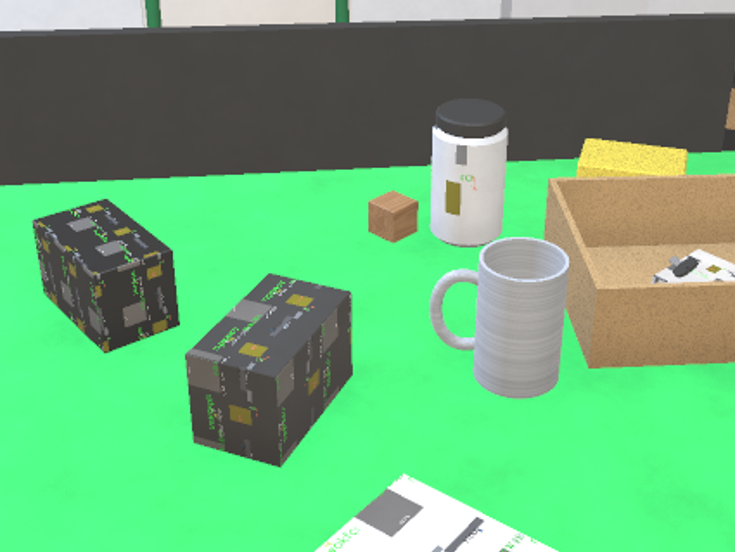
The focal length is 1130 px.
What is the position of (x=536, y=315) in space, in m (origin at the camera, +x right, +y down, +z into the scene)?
(0.126, 0.030, 0.833)

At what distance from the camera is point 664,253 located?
1.060 m

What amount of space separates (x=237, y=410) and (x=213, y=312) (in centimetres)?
20.2

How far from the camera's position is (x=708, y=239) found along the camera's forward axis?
1074 mm

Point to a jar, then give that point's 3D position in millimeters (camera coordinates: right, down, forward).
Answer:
(467, 172), at (92, -96, 1031)

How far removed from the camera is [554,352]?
2.828 feet

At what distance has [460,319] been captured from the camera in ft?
3.181

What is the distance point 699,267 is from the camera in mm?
986

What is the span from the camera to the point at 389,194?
3.608 ft

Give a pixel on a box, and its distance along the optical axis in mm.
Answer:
(270, 369), 773 mm

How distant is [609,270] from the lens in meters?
1.033

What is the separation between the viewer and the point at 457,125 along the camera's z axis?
1014 mm

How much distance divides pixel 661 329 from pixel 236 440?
1.130ft

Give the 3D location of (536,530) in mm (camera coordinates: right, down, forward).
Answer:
(112, 168, 747)

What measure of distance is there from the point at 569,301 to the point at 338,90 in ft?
1.489

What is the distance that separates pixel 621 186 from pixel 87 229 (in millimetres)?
480

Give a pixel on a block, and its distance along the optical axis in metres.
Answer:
(393, 217), 1.070 metres
